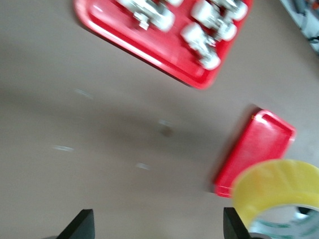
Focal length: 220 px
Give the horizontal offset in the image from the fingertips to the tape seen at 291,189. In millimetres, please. Right by 135 mm
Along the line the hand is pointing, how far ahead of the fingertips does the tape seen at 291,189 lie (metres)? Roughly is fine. 0.07 m
